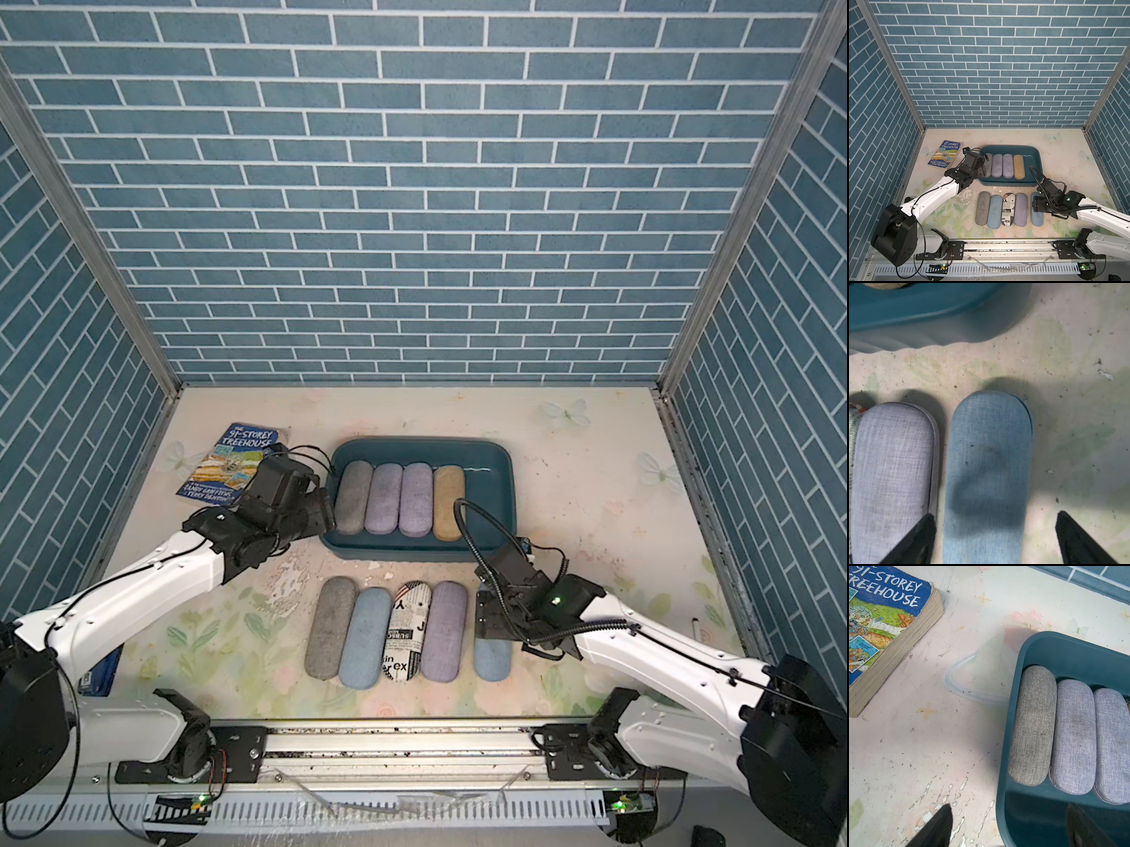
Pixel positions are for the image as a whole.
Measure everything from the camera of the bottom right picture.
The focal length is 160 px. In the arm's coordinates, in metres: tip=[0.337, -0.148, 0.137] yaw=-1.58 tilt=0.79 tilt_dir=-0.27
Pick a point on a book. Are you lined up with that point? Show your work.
Book: pixel (849, 638)
Going straight down, the gripper lands at: (995, 789)
Error right in the picture ≈ -0.175 m
Error up in the picture ≈ 0.160 m
Picture right, in the arm's axes = (cos(yaw), sin(yaw)) = (cos(-1.58), sin(-1.58)) = (-0.009, -1.000)
Picture up, in the arm's axes = (-sin(yaw), cos(yaw)) = (1.000, -0.009)
Move = error right × picture right + error up × picture up = -0.175 × (-0.009, -1.000) + 0.160 × (1.000, -0.009) = (0.162, 0.174) m
Target = tip + move = (0.337, -0.148) + (0.162, 0.174) = (0.499, 0.026) m
Length of the move = √(0.162² + 0.174²) = 0.238 m
Lined up (within 0.02 m)? 0.238 ≥ 0.02, so no
